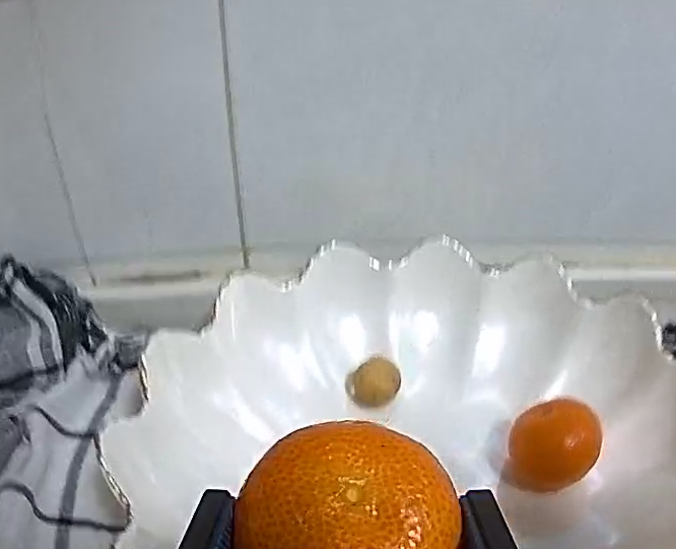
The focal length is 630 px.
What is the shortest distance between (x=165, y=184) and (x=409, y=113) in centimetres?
14.8

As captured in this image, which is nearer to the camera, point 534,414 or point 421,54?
point 534,414

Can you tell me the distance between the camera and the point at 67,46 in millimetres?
312

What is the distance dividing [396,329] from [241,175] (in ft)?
0.42

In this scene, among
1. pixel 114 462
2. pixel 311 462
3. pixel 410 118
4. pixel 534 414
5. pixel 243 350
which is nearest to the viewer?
pixel 311 462

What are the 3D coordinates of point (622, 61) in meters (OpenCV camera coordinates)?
(0.167, -0.130, 0.328)

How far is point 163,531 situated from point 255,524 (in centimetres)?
14.2

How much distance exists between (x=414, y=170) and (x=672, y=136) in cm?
17.0

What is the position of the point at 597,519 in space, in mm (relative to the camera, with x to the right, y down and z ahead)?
(125, 115, 264)

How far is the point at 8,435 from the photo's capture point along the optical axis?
302 mm

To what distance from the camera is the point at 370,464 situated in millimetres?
105

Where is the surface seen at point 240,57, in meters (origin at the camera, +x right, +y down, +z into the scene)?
(-0.053, -0.119, 0.324)

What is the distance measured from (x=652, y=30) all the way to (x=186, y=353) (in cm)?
31.9

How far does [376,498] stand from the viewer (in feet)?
0.33

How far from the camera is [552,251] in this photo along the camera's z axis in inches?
15.60

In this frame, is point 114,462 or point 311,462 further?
point 114,462

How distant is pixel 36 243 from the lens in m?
0.38

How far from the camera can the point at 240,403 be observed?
12.04 inches

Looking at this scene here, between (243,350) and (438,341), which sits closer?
(243,350)

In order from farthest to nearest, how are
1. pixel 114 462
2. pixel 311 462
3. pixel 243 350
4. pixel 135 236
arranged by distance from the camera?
pixel 135 236, pixel 243 350, pixel 114 462, pixel 311 462

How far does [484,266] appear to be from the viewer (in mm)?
399

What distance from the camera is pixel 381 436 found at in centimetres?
11.2
